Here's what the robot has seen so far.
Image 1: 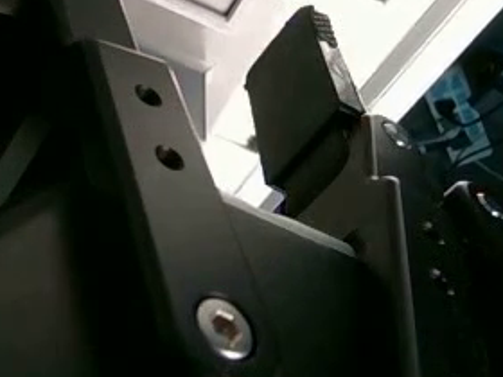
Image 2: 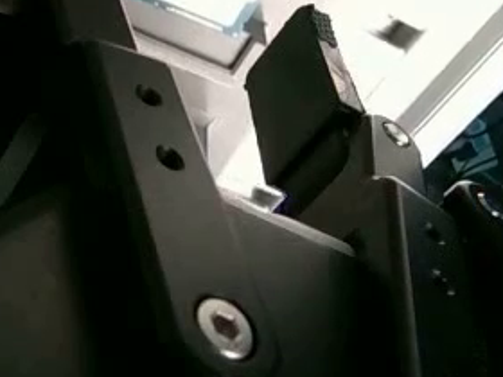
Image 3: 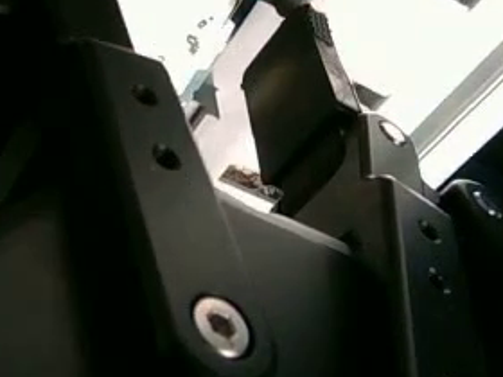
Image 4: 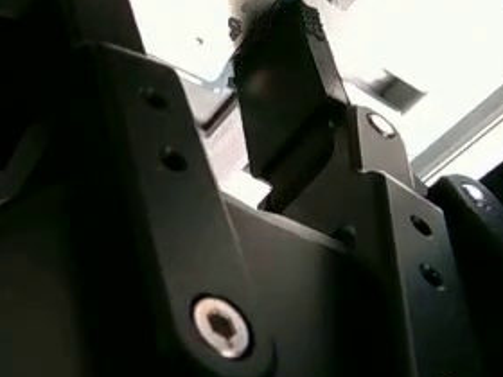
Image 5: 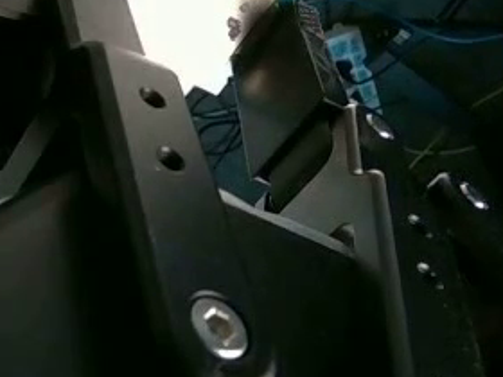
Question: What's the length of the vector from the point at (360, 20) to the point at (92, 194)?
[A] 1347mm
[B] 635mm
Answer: [A]

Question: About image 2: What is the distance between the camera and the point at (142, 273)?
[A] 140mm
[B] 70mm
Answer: [B]

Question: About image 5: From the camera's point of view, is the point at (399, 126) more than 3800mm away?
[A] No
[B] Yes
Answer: [A]

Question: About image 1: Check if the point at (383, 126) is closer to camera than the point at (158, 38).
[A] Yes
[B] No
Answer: [A]

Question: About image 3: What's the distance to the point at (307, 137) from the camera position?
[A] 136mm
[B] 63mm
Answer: [A]

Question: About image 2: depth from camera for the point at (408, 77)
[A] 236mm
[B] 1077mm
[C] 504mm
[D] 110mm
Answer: [A]

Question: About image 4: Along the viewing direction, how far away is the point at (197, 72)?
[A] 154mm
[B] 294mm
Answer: [A]

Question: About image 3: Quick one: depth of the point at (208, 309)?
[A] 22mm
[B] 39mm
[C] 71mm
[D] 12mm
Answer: [C]

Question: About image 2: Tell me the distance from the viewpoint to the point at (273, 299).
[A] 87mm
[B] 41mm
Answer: [A]

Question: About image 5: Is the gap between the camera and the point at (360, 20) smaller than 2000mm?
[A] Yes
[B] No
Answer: [A]

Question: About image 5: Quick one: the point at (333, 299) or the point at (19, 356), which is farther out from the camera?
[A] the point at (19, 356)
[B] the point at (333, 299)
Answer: [B]

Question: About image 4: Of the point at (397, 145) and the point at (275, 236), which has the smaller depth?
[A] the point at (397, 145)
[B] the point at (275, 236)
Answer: [B]

